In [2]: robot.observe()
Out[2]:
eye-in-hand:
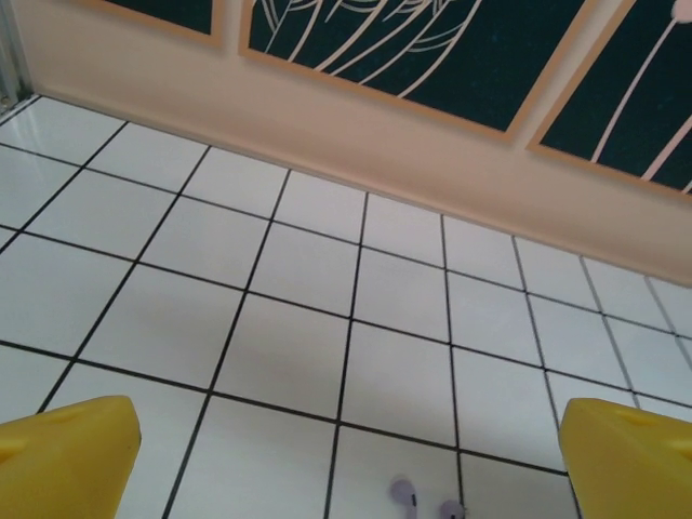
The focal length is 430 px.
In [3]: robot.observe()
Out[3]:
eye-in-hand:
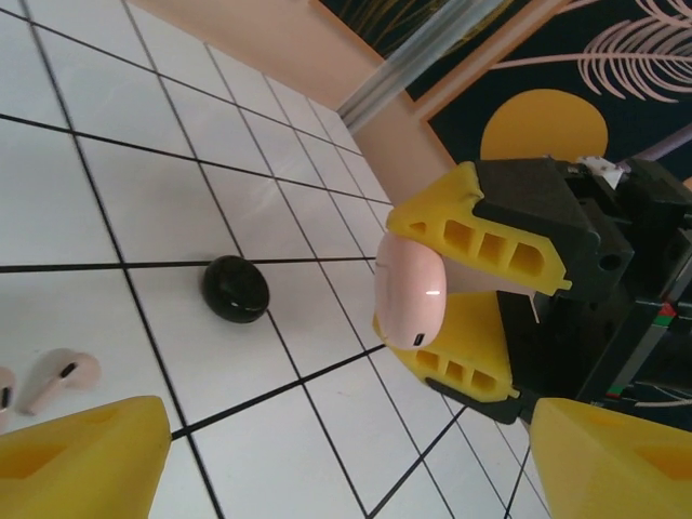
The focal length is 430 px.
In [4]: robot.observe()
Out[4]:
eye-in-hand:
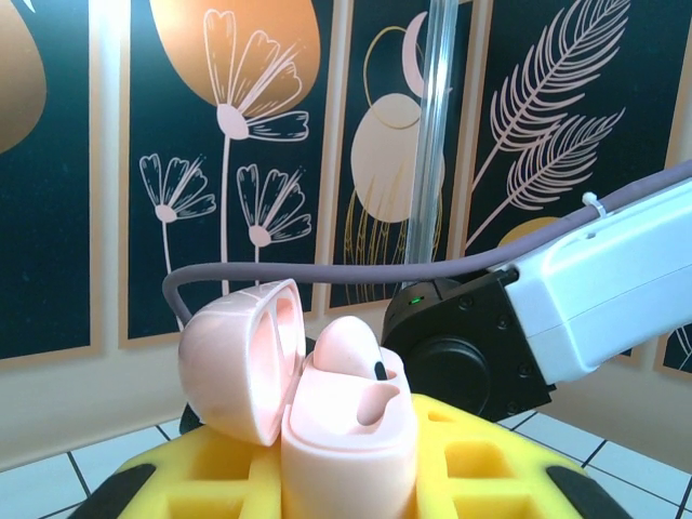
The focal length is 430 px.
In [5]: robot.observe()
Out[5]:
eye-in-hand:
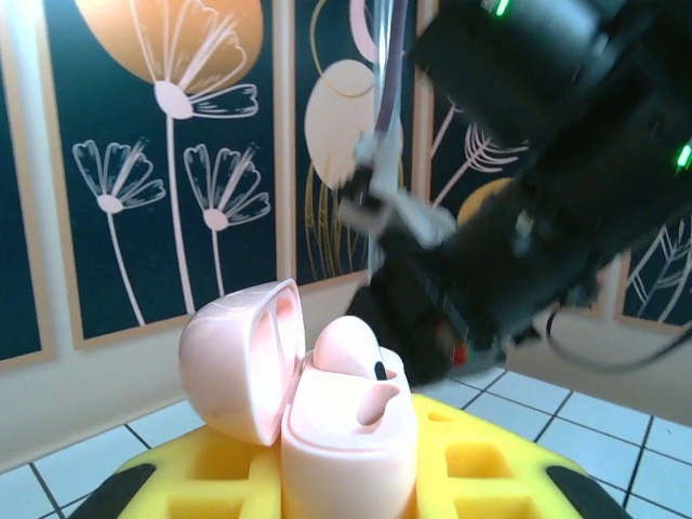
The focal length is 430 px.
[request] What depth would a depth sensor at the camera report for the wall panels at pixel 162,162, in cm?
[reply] 56.7 centimeters
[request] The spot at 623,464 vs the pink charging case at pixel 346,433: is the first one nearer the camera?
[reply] nope
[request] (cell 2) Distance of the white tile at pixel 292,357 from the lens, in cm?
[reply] 35.6 centimeters
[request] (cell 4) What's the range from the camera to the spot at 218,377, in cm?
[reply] 6.2 centimeters
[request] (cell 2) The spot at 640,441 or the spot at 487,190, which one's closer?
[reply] the spot at 640,441
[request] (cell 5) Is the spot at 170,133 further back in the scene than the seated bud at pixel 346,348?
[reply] yep
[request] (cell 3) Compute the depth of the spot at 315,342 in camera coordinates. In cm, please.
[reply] 34.4 centimeters
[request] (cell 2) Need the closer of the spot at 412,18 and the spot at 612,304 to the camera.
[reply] the spot at 412,18
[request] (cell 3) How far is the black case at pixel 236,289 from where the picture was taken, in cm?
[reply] 27.9 centimeters
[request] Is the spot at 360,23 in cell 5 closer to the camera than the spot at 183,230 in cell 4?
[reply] nope
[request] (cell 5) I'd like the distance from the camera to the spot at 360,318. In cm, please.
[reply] 20.9 centimeters
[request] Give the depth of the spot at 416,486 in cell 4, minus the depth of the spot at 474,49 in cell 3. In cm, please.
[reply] -64.3 centimeters
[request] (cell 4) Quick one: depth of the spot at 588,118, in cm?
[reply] 69.0 centimeters
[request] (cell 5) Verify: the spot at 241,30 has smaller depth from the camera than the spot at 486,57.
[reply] nope
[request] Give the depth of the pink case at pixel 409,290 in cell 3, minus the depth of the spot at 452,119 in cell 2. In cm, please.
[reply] -34.6 centimeters
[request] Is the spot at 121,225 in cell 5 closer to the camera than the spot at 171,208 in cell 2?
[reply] nope
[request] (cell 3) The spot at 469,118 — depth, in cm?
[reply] 71.0 centimeters
